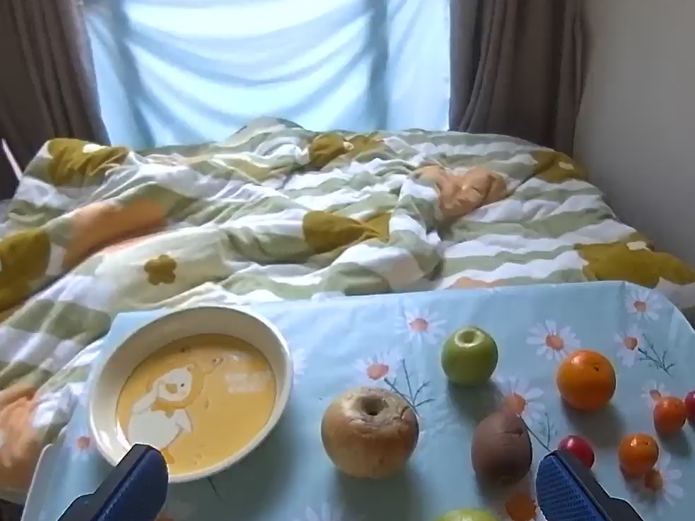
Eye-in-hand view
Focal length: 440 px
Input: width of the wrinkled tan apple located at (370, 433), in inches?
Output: 2.8 in.
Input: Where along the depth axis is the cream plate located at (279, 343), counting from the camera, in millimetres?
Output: 397 mm.
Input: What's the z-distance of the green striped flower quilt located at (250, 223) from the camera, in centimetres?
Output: 88.4 cm.
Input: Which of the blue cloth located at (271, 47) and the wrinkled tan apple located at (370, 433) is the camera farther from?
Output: The blue cloth.
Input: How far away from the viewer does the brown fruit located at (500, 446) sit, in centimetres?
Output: 31.2 cm.
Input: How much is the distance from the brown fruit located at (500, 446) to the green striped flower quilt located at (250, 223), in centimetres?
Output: 72.6 cm.
